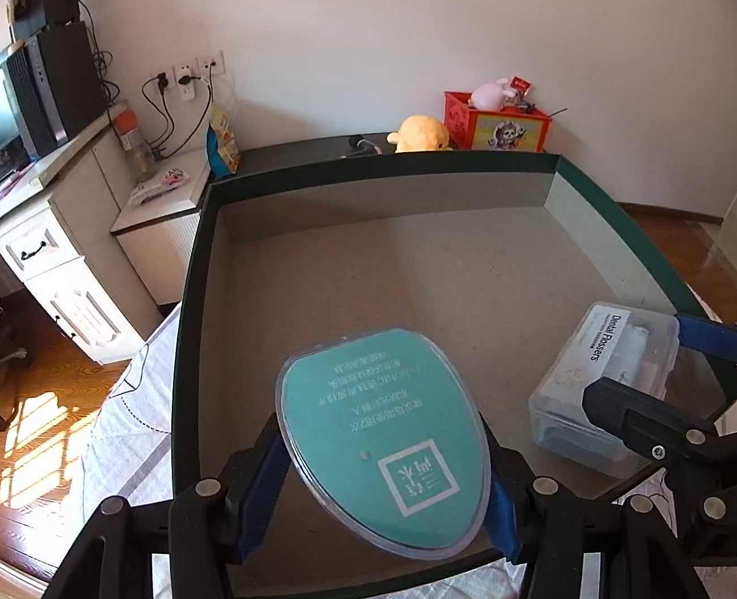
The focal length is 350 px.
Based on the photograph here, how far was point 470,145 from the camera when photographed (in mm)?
1025

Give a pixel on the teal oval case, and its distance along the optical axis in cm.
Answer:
(381, 438), 8.1 cm

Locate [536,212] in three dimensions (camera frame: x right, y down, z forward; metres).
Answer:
(0.148, -0.080, 0.276)

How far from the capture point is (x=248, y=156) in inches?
41.66

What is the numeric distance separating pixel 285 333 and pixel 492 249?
0.512ft

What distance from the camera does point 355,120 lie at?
1108 mm

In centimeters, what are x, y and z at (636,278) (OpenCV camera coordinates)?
(18.7, -1.9, 19.0)

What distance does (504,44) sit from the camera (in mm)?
930

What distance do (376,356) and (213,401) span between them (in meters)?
0.093

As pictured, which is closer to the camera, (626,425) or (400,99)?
(626,425)

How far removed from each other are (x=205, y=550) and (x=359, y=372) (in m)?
0.061

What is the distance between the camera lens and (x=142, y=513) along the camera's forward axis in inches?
2.41

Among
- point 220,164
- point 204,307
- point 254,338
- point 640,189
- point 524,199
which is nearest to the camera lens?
point 204,307

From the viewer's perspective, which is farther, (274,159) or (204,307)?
(274,159)

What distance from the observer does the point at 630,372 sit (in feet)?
0.433

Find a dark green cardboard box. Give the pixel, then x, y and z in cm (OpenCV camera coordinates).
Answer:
(189, 319), at (-8.2, 0.8, 14.4)

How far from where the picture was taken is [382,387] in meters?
0.090

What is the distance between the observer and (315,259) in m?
0.233

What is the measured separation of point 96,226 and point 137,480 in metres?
0.916
